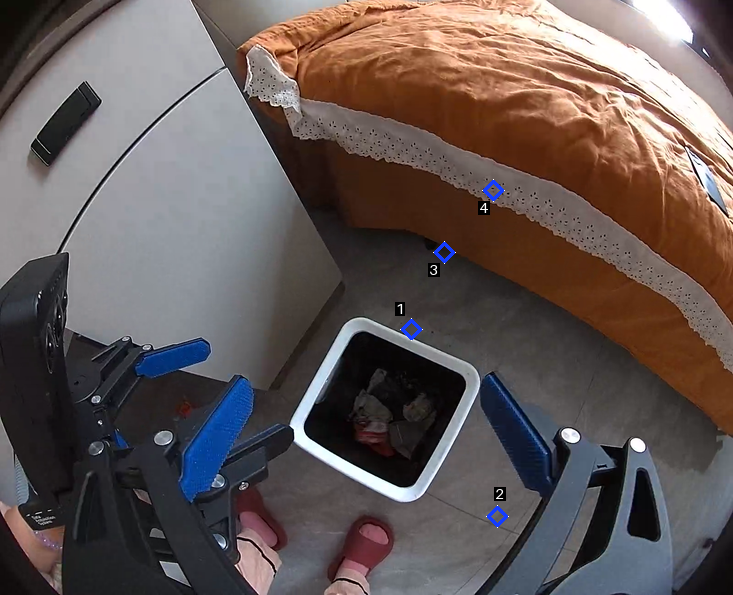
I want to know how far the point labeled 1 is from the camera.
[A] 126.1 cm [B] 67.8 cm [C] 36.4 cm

B

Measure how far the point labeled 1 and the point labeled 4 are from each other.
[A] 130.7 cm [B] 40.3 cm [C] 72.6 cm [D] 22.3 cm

B

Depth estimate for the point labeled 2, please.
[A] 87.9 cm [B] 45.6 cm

B

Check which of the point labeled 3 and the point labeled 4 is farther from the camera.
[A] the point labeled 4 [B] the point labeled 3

B

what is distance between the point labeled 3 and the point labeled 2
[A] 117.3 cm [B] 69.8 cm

B

